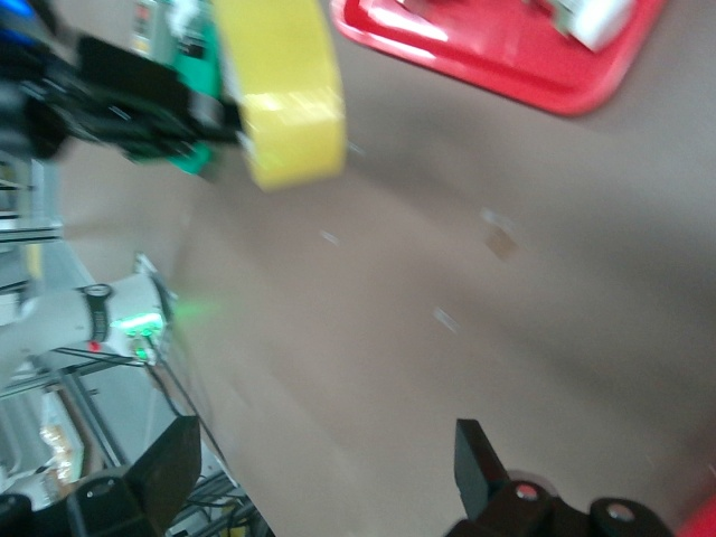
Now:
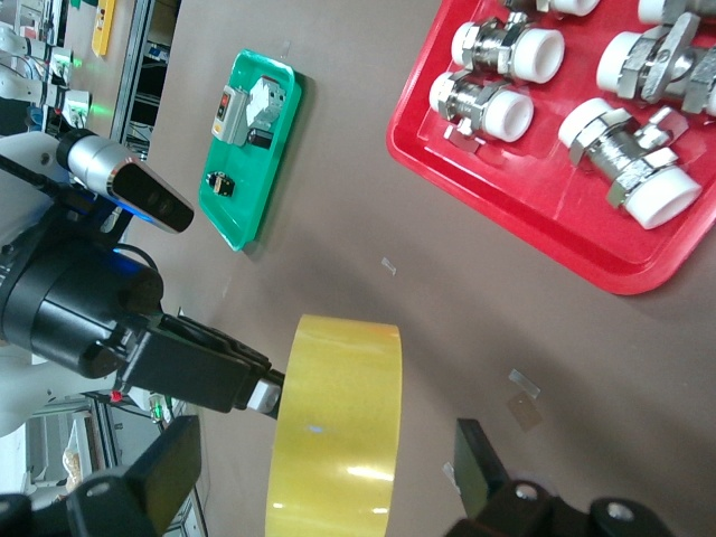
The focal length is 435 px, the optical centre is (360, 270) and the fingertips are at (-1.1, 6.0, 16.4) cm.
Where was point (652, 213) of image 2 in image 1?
[598, 35]
